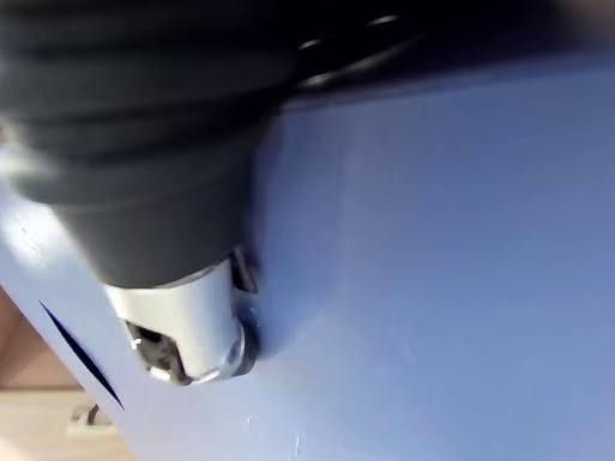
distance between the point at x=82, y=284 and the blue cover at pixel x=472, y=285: 13.9 centimetres
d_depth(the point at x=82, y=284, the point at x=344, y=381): 5.5 centimetres
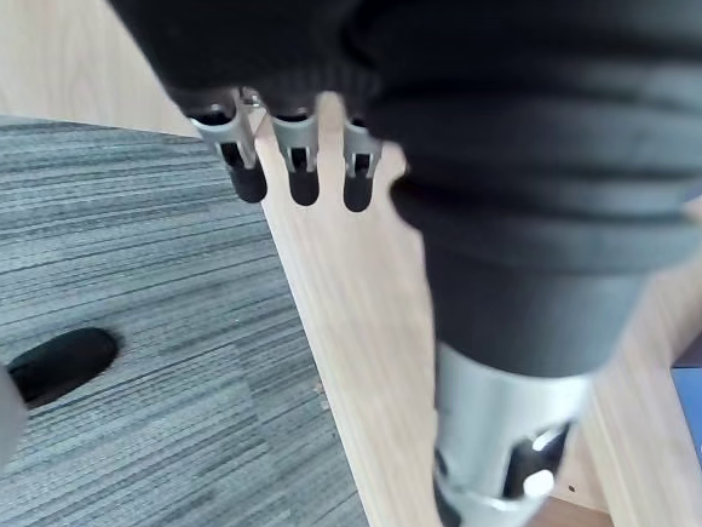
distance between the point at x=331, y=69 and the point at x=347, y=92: 0.6 centimetres
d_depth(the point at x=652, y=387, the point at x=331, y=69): 22.2 centimetres
